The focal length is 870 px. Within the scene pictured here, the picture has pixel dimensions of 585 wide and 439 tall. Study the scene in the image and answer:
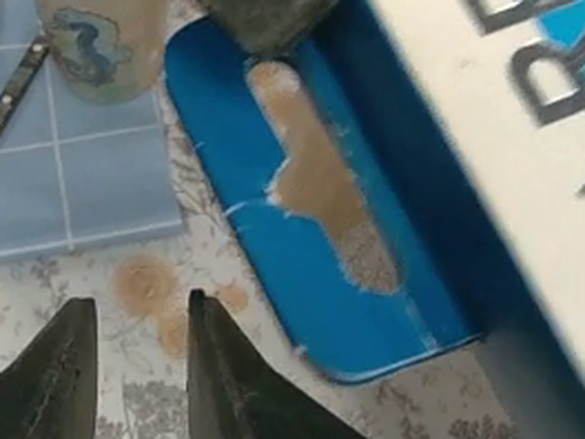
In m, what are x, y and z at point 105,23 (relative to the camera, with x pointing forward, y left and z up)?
(0.493, 0.108, 0.114)

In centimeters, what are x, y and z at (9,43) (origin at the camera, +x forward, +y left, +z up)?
(59.2, 19.9, 12.5)

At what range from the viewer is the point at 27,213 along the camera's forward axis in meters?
0.544

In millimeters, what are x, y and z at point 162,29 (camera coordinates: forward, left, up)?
(539, 81, 119)

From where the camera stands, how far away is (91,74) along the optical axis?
0.549 meters

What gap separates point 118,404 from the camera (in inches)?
20.25

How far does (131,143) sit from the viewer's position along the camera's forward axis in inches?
22.76

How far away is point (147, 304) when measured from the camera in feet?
1.773

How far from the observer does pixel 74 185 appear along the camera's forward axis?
1.835 feet

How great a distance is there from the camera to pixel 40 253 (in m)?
0.535

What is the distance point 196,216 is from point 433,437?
198 mm

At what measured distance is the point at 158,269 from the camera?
21.64 inches

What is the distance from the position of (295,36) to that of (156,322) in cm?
45.6

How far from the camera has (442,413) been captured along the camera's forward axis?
1.774 feet
